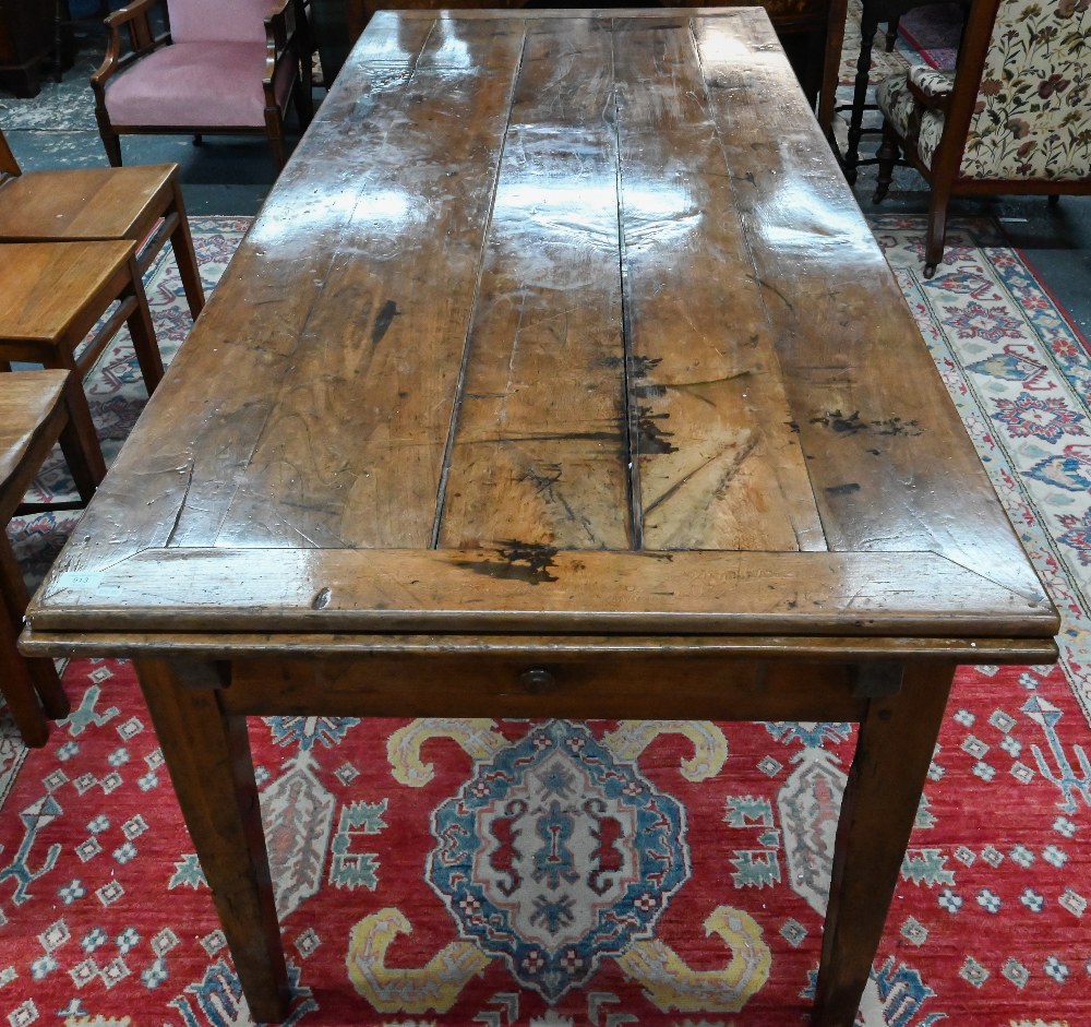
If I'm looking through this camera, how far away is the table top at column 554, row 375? about 190 cm
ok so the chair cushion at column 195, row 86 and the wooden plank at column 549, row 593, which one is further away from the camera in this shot the chair cushion
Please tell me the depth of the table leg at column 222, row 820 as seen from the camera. about 178 cm
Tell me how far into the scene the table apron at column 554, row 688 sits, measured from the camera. about 166 cm
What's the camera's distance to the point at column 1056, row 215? about 406 cm
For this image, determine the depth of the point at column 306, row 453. about 177 cm
